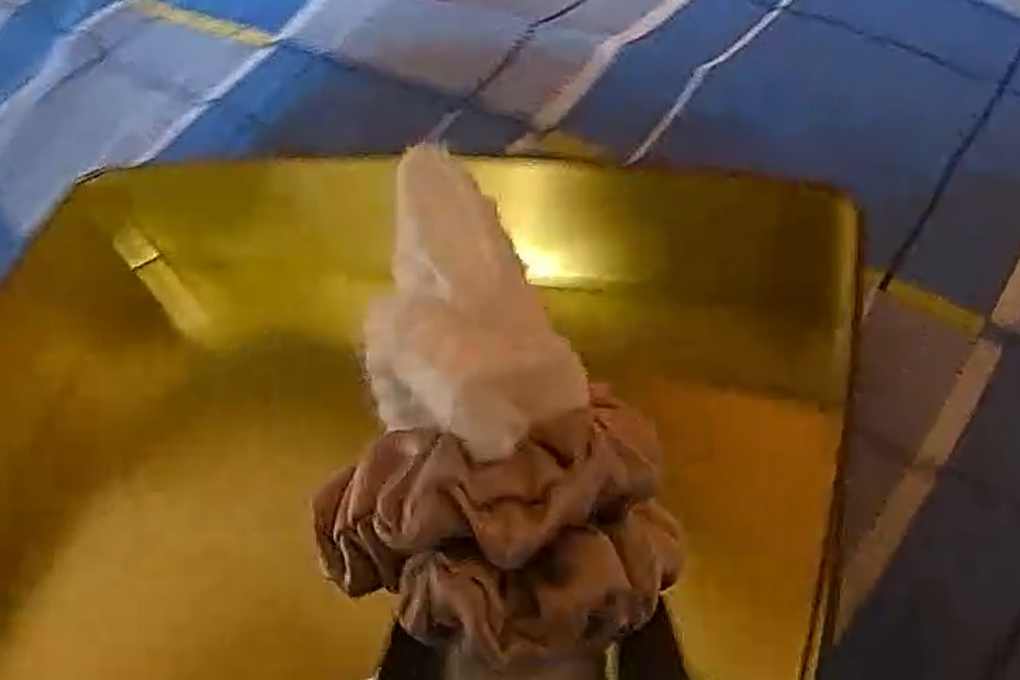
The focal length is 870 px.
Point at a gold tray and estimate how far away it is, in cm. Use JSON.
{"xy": [83, 603], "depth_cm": 25.1}
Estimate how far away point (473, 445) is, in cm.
10.1
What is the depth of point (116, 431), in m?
0.28
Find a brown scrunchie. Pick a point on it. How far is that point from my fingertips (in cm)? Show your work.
Where the fingertips would meet: at (535, 625), depth ≈ 12.9 cm
Brown scrunchie: at (552, 546), depth ≈ 10.1 cm
Forward = object depth - fingertip depth = 10.1 - 12.9 = -2.8 cm
Right of the fingertips ≈ 0.2 cm
Down from the fingertips ≈ -1.8 cm
Total distance = √(forward² + right² + down²) = √((-2.8)² + 0.2² + (-1.8)²) = 3.3 cm
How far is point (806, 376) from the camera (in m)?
0.23
